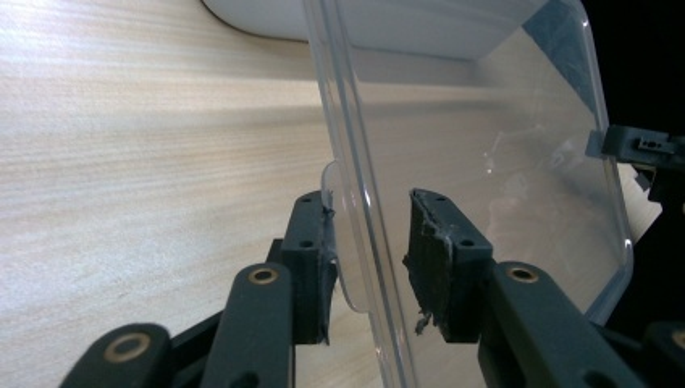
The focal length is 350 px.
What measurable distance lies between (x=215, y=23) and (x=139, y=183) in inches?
4.17

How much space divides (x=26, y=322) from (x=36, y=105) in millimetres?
72

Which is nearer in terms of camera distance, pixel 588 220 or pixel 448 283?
pixel 448 283

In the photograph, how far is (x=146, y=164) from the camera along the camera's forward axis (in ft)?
0.420

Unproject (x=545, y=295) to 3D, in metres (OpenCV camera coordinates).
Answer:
(0.036, 0.018, 0.062)

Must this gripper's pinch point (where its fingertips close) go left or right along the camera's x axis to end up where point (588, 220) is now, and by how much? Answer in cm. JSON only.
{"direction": "right", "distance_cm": 20.0}

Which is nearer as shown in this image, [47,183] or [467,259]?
[467,259]

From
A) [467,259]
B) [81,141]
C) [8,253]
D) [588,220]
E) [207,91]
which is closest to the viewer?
[467,259]

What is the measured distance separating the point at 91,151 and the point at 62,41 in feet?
0.167

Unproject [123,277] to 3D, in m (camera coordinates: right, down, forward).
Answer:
(-0.067, 0.025, 0.107)

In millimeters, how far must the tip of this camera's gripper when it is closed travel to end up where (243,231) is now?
53

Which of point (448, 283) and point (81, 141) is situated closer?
point (448, 283)

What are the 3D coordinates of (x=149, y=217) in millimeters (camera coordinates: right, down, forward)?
(-66, 8, 119)

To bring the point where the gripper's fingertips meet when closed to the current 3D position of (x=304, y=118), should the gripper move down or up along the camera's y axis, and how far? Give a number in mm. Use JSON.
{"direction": "up", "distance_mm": 47}

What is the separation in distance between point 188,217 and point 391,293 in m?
0.079

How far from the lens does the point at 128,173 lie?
0.403 ft

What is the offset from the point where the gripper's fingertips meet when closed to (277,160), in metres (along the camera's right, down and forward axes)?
(-0.040, -0.023, 0.047)

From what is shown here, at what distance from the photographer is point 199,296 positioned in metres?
0.115

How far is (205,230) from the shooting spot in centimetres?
12.8

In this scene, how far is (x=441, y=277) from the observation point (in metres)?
0.078

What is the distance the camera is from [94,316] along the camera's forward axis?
98mm

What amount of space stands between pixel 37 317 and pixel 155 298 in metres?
0.028

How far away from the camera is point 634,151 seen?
0.286 metres

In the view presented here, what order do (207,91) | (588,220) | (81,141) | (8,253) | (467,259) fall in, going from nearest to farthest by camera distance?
(467,259) < (8,253) < (81,141) < (207,91) < (588,220)

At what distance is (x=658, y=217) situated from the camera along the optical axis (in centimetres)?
43.1

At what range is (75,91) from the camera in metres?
0.127

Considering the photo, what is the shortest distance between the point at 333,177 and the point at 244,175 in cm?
5.7
